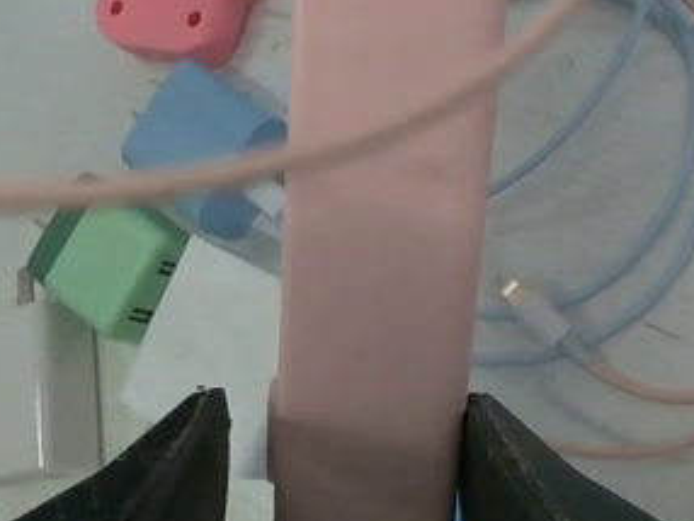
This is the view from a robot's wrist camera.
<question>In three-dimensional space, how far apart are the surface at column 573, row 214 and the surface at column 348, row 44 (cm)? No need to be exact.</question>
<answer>16 centimeters</answer>
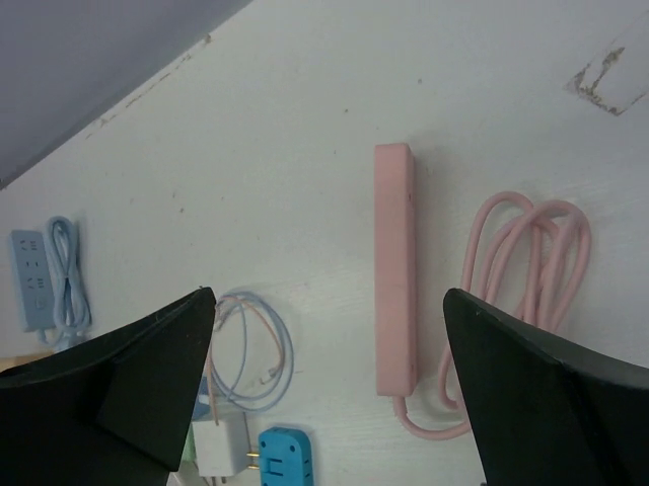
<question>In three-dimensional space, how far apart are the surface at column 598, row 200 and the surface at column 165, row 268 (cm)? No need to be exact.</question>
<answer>47 centimeters</answer>
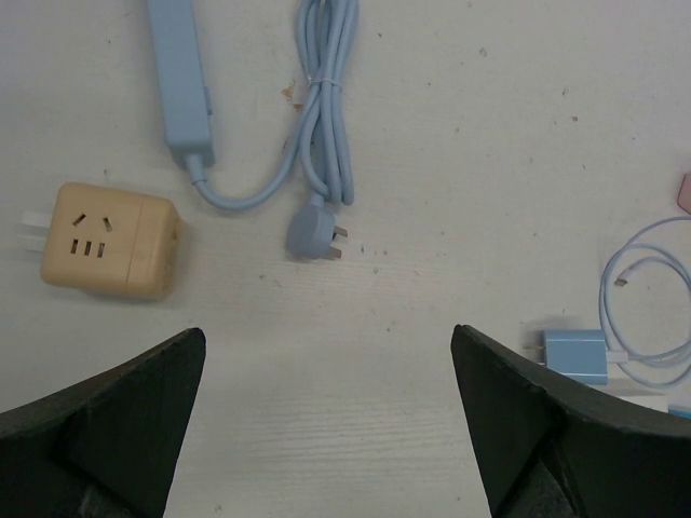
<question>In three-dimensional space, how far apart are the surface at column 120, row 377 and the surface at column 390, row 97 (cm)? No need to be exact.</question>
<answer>30 centimeters</answer>
